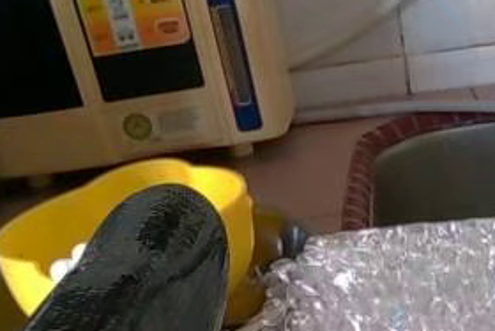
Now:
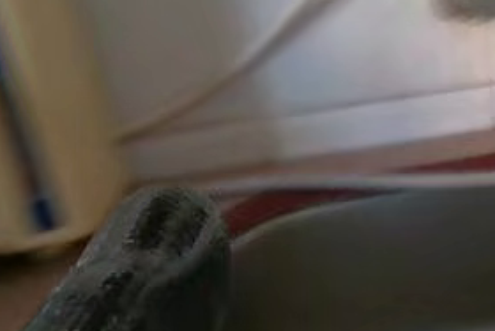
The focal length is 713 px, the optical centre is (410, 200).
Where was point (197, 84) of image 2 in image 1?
[349, 26]
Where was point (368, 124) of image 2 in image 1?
[492, 64]
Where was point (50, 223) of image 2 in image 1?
[248, 126]
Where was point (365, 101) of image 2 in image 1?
[490, 44]
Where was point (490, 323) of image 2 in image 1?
out of view
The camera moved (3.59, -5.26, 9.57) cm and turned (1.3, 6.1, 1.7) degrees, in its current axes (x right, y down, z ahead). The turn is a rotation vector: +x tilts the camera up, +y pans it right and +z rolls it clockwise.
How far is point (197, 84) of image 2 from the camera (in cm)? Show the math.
Match in image 1: (349, 26)
Lens distortion: small
With the camera's turn undone = (349, 26) rotated by (-1.3, -6.1, -1.7) degrees = (267, 44)
Shift in x = 267 - 197 = 70 px
Pixels from centre = 267 - 410 = -143 px
Depth = (focal length * move right - pixels from centre * move ahead) / shift = (713 * 3.59 - (-143) * 9.57) / 70 = (2559.67 - (-1368.51)) / 70 = 3928.18 / 70 = 56.1 cm
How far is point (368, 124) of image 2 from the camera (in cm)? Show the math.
Match in image 1: (492, 64)
Lens distortion: small
With the camera's turn undone = (492, 64) rotated by (-1.3, -6.1, -1.7) degrees = (412, 80)
Shift in x = 412 - 368 = 44 px
Pixels from centre = 412 - 410 = 2 px
Depth = (focal length * move right - pixels from centre * move ahead) / shift = (713 * 3.59 - 2 * 9.57) / 44 = (2559.67 - 19.14) / 44 = 2540.53 / 44 = 57.7 cm
